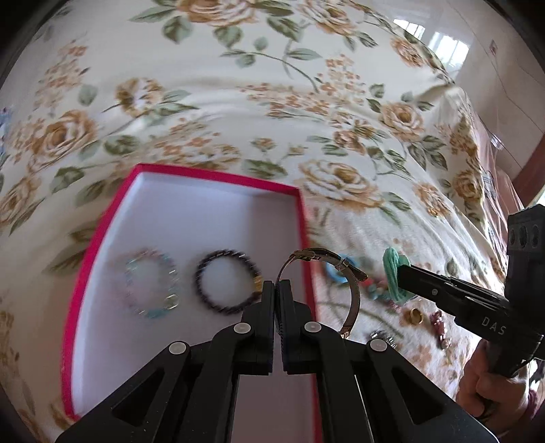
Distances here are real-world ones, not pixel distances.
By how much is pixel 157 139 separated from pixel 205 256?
23.2 centimetres

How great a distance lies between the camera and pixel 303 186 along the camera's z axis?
288mm

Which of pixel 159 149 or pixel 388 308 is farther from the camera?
pixel 159 149

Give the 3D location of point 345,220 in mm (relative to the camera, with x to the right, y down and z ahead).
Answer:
(94, -17, 273)

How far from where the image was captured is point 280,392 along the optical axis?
0.465 ft

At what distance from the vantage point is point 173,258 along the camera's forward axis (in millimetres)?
187

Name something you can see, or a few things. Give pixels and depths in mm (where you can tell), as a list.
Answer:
- thin metal mesh bracelet (355,292)
- gold ring (414,315)
- pale crystal bracelet (150,286)
- dark bead bracelet (227,281)
- floral blanket (272,102): 385 mm
- red box (101,225): 153 mm

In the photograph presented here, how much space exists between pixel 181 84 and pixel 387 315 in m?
0.496

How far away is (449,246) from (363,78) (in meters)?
0.449

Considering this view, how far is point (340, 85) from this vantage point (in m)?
0.396

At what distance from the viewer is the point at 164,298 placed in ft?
0.531

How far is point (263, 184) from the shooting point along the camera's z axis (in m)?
0.253

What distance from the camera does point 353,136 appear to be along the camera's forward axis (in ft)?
1.356

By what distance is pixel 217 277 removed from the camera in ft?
0.627

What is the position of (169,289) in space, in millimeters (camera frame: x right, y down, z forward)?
(-97, 50, 169)

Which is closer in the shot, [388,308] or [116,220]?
[116,220]

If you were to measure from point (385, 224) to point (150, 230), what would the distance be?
313 millimetres

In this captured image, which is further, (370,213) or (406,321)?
(370,213)
